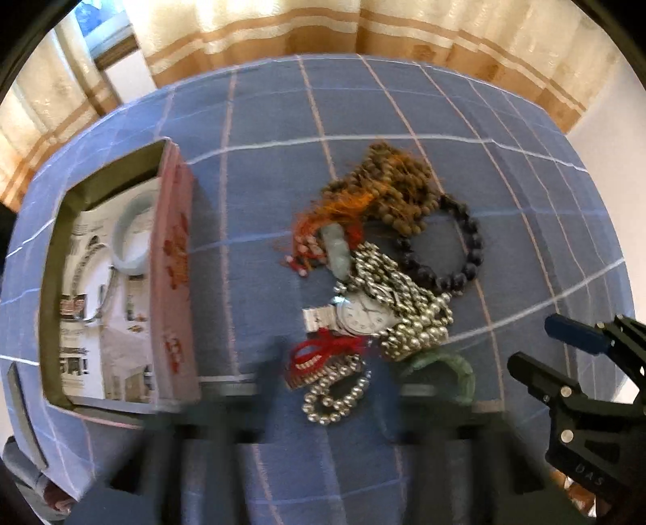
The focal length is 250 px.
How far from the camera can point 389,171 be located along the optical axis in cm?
15.6

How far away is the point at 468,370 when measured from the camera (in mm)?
132

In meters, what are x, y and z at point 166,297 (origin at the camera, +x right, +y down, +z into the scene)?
(-0.092, 0.011, 0.121)

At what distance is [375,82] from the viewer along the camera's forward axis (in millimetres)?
230

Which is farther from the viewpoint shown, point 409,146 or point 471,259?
point 409,146

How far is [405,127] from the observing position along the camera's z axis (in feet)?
0.676

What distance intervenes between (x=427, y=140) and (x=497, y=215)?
9.9 cm

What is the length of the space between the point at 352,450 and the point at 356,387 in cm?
4.5

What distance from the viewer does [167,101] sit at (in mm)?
214

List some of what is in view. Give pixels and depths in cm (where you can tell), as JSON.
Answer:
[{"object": "open pink box", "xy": [174, 282], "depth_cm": 13.4}, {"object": "pale bangle", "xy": [131, 234]}]

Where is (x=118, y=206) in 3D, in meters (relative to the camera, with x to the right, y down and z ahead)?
(-0.199, -0.069, 0.169)

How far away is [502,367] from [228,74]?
0.430 m

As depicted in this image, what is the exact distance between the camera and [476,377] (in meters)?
0.141

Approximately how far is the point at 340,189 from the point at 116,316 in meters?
0.205

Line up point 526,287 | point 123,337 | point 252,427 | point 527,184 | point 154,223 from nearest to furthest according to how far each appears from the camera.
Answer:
point 252,427 < point 154,223 < point 123,337 < point 526,287 < point 527,184

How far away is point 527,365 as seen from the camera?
0.325 ft

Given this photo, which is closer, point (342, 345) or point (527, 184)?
point (342, 345)

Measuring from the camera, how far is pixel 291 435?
0.128 metres
